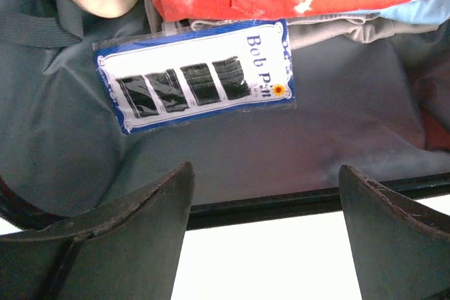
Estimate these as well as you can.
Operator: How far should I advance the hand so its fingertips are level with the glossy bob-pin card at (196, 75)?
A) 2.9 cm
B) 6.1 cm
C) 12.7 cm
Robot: C
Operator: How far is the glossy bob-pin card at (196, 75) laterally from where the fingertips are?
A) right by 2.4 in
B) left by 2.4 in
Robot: B
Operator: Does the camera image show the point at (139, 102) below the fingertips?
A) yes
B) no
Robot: B
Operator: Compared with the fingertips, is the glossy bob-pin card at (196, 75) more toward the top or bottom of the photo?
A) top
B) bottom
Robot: A
